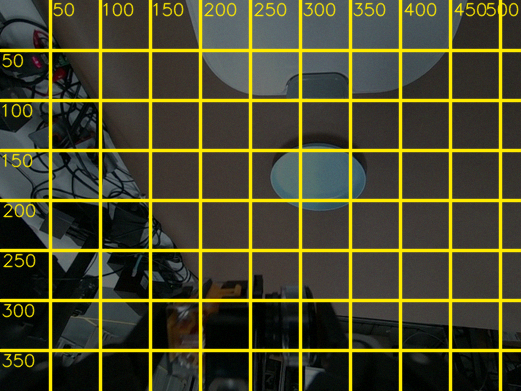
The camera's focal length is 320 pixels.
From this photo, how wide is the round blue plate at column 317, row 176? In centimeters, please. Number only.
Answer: 19.0
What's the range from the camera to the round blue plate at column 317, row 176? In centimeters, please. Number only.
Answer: 65.0
